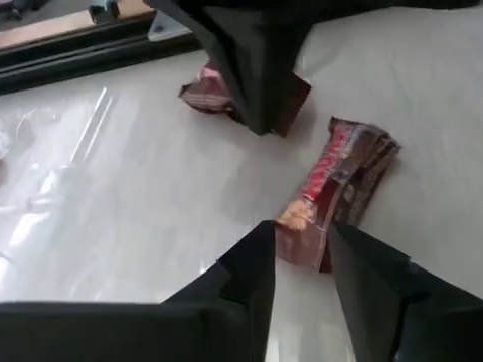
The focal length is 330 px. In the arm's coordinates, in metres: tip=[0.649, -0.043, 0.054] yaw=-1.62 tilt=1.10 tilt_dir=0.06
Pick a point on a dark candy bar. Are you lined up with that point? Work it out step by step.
Dark candy bar: pixel (336, 186)
Where the gripper would land if lowered straight down: (322, 310)
Gap right in the picture: about 0.015 m
Gap up in the picture: about 0.042 m
Picture right, in the arm's axes = (cos(yaw), sin(yaw)) = (cos(-1.62), sin(-1.62)) = (-0.049, -0.999)
Picture up, in the arm's axes = (-sin(yaw), cos(yaw)) = (0.999, -0.049)
Move = gap right * picture right + gap up * picture up = 0.015 * (-0.049, -0.999) + 0.042 * (0.999, -0.049) = (0.041, -0.017) m
Target = tip + move = (0.649, -0.043) + (0.041, -0.017) = (0.690, -0.060) m
Distance to move = sqrt(0.041^2 + (-0.017)^2) = 0.044 m
Lined up (within 0.02 m)? 0.044 >= 0.02, so no
